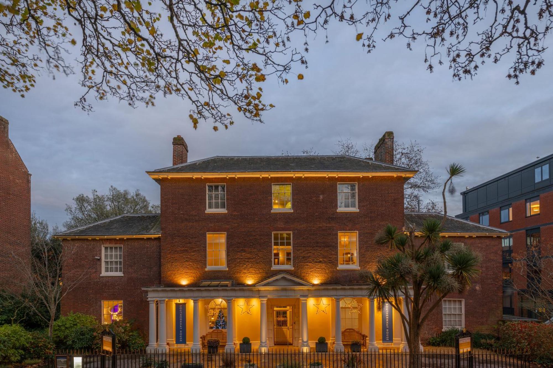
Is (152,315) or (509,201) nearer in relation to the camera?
(152,315)

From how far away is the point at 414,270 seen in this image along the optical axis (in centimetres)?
1338

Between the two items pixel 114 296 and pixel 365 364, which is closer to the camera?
pixel 365 364

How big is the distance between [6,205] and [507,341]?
2970 cm

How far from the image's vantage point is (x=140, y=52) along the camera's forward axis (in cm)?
655

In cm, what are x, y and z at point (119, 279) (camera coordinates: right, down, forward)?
(-860, 521, 2041)

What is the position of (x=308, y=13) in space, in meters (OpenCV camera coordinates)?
(0.47, -2.53, 5.53)

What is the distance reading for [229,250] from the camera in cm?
1989

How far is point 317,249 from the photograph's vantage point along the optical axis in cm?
1988

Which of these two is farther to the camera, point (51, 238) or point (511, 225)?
point (511, 225)

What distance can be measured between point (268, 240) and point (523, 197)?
26.1m

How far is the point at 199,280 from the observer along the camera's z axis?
19.7 metres

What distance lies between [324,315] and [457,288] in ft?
29.9

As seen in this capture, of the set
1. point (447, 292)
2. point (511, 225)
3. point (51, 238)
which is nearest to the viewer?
point (447, 292)

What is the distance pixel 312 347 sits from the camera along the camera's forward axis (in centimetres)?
1975

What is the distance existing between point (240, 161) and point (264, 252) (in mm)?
5385

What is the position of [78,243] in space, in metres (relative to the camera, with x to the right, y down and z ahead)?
(-10.93, 3.29, 20.67)

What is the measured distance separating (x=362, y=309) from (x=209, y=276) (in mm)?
8543

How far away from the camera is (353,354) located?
16625mm

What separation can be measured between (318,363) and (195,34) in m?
14.4

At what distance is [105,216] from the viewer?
130ft

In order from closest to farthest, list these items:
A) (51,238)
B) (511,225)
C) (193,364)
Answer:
(193,364) < (51,238) < (511,225)

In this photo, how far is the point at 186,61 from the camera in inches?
262
